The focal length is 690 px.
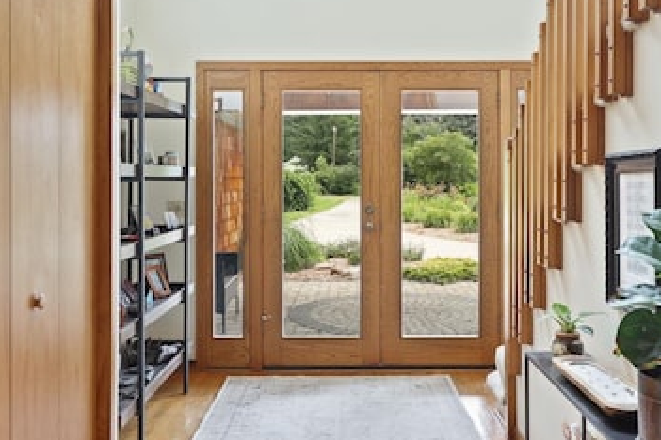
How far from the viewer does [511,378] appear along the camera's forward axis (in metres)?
3.36

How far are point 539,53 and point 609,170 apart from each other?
2.65 ft

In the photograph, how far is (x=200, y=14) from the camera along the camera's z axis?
448 centimetres

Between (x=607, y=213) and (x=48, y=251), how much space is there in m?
1.78

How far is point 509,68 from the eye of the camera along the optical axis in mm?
4420

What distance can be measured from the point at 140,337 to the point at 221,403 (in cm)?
96

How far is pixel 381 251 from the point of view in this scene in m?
4.58

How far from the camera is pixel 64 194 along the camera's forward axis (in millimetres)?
2354

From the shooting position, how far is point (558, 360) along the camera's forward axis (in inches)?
89.6

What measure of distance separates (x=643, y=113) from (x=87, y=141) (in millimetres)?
1888

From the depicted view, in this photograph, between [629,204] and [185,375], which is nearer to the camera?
[629,204]

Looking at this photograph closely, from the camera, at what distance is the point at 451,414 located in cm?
372

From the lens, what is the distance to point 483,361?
461 centimetres

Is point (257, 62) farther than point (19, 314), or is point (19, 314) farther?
point (257, 62)

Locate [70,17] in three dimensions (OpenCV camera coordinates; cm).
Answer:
(-90, -70, 236)

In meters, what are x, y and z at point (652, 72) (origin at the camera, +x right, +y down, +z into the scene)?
(0.92, -0.42, 1.93)

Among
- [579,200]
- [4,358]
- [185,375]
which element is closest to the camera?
[4,358]

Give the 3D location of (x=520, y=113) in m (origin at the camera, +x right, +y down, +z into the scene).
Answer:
(0.88, -0.49, 3.15)

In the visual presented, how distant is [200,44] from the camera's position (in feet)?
14.7

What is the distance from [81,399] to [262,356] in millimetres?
2152

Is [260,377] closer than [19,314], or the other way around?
[19,314]

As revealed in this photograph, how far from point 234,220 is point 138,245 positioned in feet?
4.87

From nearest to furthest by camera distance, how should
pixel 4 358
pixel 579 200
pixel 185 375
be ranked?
pixel 4 358 < pixel 579 200 < pixel 185 375
